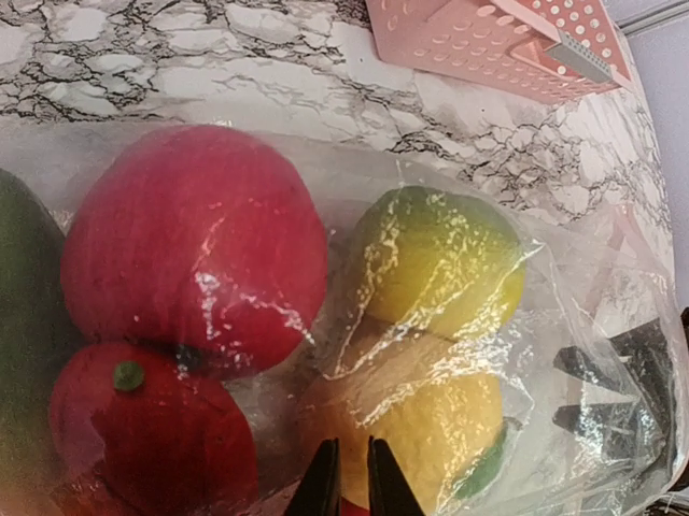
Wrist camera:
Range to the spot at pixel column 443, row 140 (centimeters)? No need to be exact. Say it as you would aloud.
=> Twenty centimetres
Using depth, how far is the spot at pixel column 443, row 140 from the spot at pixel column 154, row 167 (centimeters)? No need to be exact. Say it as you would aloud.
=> Seventeen centimetres
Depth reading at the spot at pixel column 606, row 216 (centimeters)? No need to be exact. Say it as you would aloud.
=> Thirty-two centimetres
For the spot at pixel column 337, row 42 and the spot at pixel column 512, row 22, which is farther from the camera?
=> The spot at pixel column 337, row 42
